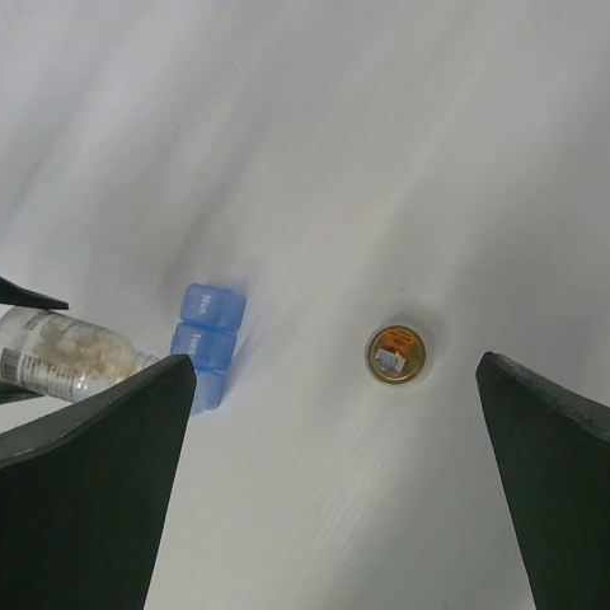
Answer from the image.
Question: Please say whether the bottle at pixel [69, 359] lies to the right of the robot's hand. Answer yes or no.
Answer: no

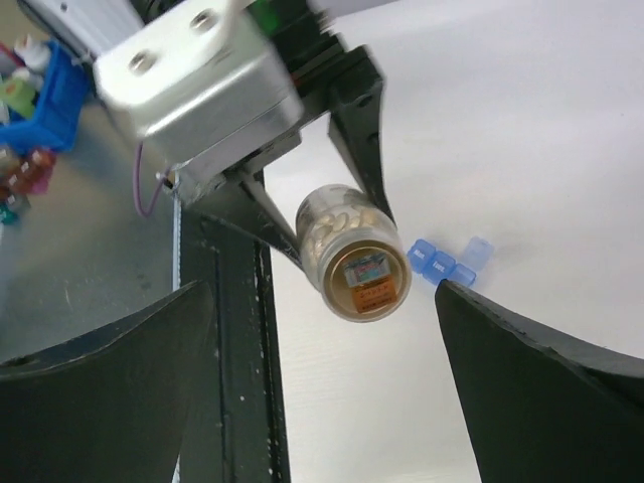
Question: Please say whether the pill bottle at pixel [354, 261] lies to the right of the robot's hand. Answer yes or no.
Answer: yes

